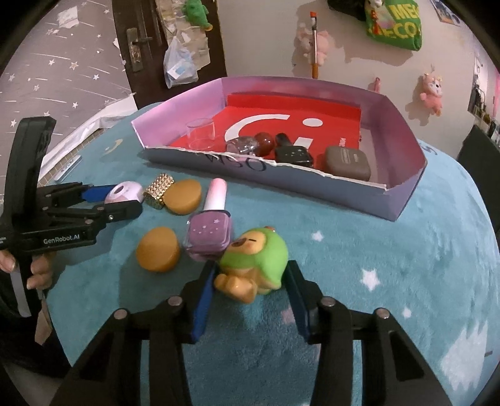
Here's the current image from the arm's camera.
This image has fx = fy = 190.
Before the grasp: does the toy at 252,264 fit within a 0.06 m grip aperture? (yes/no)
Yes.
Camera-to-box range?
About 0.17 m.
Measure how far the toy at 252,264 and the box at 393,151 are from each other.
Roughly 0.21 m.
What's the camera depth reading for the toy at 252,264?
About 0.10 m from the camera.
